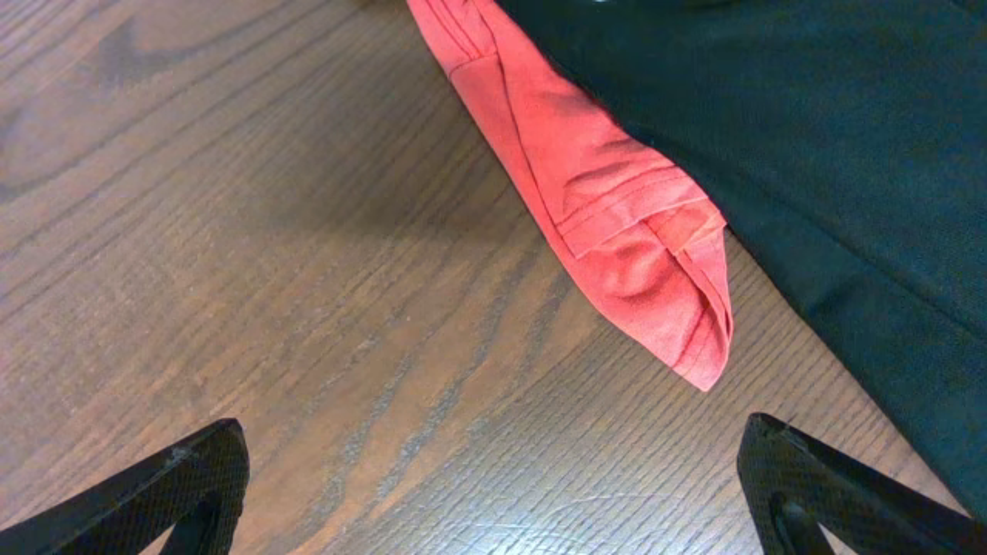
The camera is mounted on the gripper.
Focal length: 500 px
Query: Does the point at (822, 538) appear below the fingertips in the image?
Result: Yes.
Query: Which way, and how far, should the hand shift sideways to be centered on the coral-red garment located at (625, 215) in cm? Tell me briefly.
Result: Best guess: 5.7 centimeters right.
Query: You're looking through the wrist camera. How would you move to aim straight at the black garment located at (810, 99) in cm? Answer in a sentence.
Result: Move 14.6 centimeters right and 5.0 centimeters up to align with the black garment located at (810, 99).
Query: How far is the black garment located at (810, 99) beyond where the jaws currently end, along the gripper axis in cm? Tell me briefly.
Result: Around 16.9 centimeters forward.
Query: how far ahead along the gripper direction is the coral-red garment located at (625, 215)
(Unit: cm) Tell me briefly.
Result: 13.3 centimeters from the fingertips.
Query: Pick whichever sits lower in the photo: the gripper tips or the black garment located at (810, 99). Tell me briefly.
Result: The gripper tips are lower in the photo.
